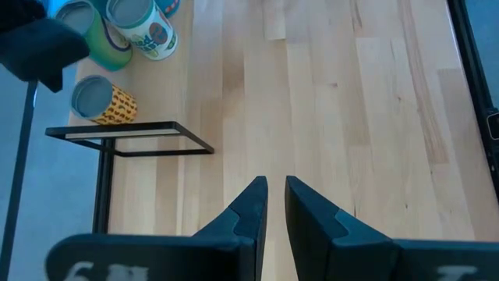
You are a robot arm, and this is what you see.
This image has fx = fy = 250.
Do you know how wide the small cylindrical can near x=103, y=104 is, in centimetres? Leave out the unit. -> 5.9
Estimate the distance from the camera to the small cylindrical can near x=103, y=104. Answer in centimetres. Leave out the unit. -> 34.3
